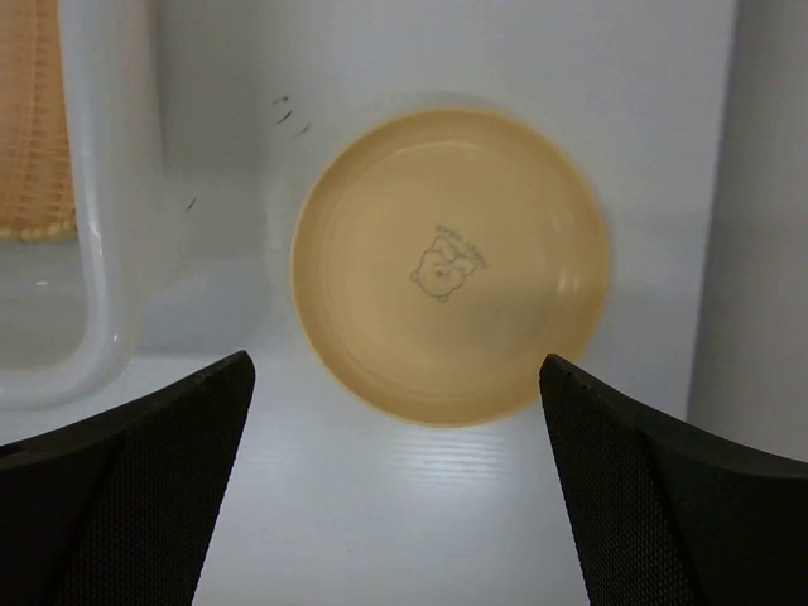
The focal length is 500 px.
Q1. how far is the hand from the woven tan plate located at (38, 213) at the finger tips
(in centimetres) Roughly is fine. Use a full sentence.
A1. From the fingertips, the distance to the woven tan plate located at (38, 213) comes to 25 cm.

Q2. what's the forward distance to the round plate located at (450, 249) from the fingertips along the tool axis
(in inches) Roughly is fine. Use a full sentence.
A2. Along where the gripper points, the separation between its tips and the round plate located at (450, 249) is 6 in.

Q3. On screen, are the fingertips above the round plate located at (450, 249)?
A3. No.

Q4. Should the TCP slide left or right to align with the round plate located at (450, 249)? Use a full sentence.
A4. The round plate located at (450, 249) lies to the gripper's right.

